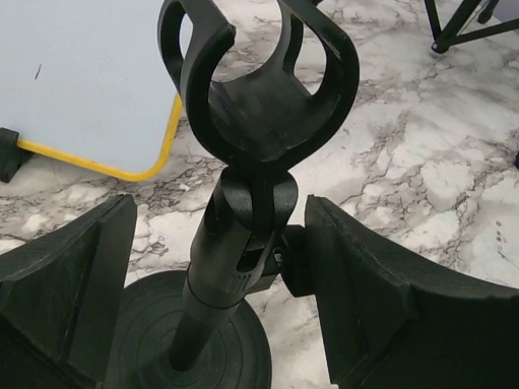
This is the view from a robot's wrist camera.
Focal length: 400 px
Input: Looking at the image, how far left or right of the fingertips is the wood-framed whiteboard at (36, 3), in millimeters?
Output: 130 mm left or so.
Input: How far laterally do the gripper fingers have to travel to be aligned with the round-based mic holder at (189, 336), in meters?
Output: 0.014 m left, more or less.
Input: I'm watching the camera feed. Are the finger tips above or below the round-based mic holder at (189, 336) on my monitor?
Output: The finger tips appear above the round-based mic holder at (189, 336) in the photo.
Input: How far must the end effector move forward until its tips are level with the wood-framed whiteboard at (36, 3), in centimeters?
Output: Roughly 17.1 cm.
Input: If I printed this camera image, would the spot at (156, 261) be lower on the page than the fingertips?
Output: Yes.
